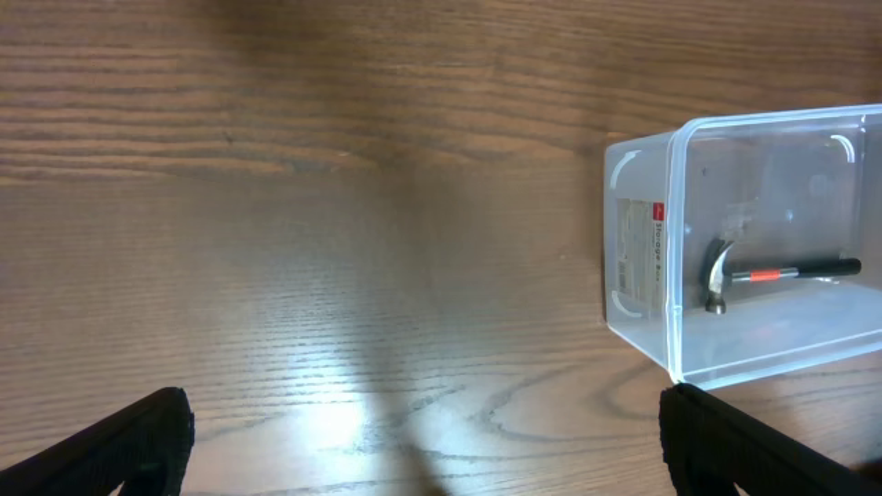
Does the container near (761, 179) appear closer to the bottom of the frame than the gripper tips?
no
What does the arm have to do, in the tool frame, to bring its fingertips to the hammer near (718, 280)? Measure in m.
right by 0.253m, down by 0.135m, forward by 0.286m
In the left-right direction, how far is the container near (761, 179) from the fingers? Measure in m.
right by 0.296m
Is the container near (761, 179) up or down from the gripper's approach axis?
down
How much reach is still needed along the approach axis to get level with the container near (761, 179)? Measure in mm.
about 332mm
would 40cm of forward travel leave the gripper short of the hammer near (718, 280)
no
